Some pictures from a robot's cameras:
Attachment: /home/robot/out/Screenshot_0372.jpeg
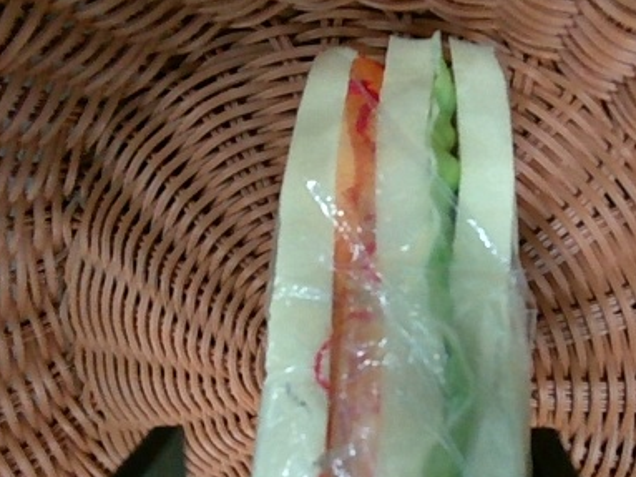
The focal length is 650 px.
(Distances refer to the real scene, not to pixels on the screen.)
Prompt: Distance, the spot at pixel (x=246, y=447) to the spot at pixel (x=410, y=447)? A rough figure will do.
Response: 0.13m

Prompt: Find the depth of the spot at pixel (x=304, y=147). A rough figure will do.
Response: 0.14m

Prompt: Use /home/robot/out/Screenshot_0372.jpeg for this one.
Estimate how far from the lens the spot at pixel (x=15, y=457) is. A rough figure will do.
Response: 0.24m

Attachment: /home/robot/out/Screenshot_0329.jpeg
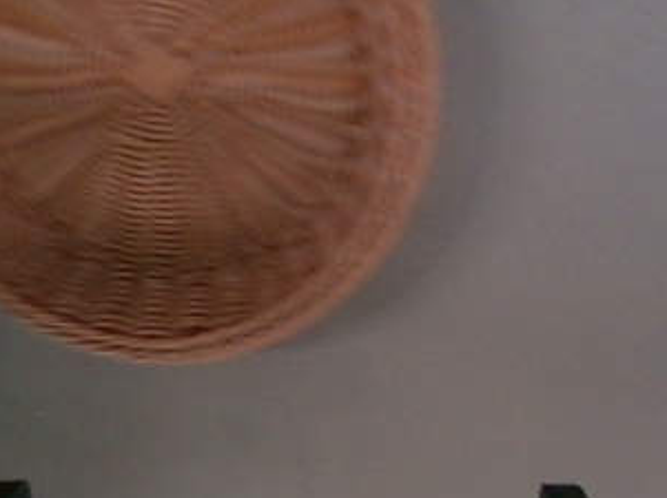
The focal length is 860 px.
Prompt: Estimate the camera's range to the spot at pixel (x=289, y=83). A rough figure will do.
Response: 0.44m

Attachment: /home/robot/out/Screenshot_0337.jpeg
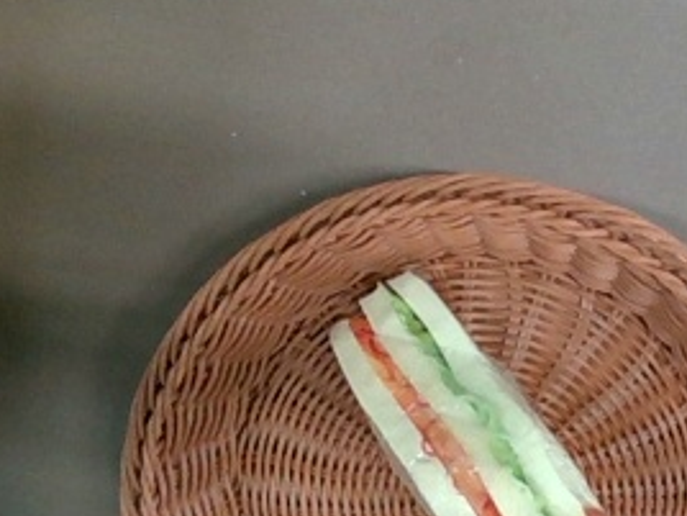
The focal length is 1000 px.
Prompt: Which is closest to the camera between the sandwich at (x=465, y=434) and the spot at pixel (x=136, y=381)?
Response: the sandwich at (x=465, y=434)

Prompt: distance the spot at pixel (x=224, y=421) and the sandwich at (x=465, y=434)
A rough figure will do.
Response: 0.13m

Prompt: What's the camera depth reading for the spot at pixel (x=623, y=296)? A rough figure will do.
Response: 0.41m

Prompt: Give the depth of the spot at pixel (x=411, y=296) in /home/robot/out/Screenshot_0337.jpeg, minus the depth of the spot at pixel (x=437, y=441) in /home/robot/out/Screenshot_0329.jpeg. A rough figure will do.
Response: -0.10m

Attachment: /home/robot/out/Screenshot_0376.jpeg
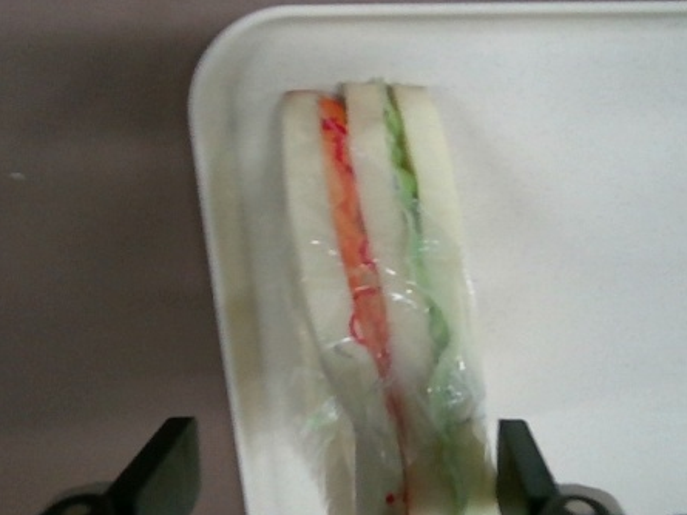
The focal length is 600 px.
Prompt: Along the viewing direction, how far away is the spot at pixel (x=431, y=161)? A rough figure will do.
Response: 0.17m

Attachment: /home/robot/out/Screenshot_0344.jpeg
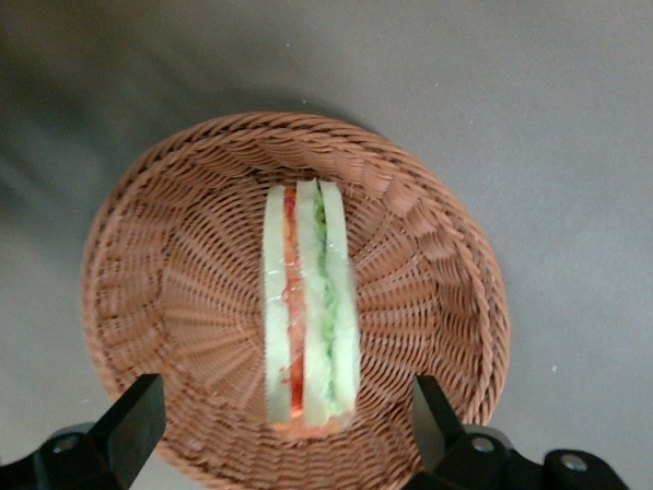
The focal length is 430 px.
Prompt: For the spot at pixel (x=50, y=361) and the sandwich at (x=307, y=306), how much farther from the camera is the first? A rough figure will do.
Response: 0.16m

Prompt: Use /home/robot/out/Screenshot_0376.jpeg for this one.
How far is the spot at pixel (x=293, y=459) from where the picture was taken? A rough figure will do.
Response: 0.26m

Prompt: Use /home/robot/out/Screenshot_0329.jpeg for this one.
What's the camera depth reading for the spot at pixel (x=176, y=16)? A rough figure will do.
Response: 0.44m

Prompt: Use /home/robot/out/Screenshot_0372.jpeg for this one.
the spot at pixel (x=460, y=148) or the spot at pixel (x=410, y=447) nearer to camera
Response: the spot at pixel (x=410, y=447)

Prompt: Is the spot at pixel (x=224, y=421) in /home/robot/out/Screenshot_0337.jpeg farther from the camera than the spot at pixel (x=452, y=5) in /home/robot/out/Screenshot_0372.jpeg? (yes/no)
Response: yes

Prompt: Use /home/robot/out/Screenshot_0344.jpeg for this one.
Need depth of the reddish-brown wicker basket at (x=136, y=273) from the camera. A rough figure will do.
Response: 0.32m

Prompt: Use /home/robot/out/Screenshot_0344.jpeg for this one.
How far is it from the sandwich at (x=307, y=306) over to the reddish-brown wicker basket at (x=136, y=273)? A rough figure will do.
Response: 0.16m

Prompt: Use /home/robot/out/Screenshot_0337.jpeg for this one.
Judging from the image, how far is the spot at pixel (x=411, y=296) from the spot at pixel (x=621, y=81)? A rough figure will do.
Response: 0.13m

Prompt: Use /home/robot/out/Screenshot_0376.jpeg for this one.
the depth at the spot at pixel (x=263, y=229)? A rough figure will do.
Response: 0.22m

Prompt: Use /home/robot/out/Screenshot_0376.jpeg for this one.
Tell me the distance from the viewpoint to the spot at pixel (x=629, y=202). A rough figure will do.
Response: 0.22m

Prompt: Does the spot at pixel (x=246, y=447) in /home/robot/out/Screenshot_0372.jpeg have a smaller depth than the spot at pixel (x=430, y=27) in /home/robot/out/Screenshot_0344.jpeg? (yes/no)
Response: yes

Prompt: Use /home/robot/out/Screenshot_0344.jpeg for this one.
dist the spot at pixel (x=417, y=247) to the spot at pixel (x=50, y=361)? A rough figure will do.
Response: 0.34m

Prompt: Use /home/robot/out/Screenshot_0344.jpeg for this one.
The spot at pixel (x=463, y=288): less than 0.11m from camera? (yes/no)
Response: no

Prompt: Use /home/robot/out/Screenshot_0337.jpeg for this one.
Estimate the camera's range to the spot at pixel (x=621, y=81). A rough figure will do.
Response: 0.41m

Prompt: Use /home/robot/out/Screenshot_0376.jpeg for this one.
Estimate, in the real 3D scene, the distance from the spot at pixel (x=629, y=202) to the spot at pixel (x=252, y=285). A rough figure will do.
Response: 0.15m

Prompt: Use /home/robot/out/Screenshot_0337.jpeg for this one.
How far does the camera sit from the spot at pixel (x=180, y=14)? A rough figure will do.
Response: 0.45m

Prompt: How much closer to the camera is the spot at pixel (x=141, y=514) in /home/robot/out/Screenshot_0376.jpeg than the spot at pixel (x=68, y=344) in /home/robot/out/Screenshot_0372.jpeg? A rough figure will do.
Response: 0.12m

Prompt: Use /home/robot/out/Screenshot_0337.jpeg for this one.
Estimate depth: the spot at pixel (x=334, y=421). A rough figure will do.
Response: 0.45m

